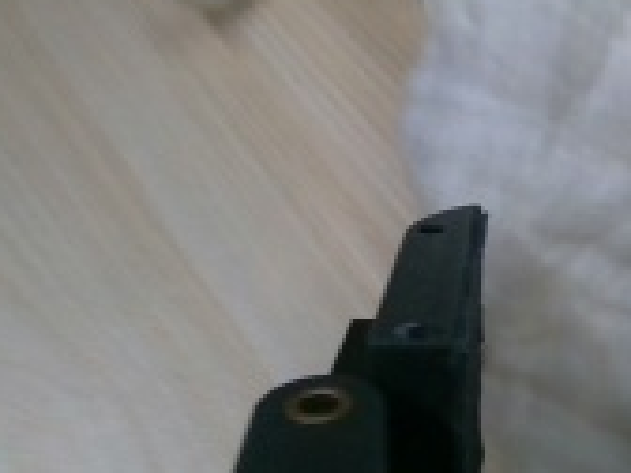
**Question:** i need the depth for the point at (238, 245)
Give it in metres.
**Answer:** about 0.153m

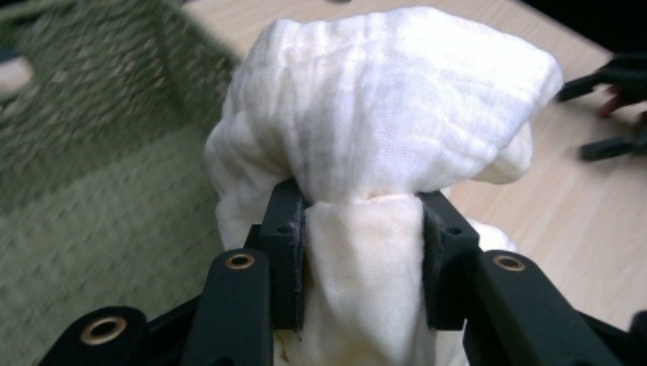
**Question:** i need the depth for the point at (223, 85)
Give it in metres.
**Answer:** about 0.237m

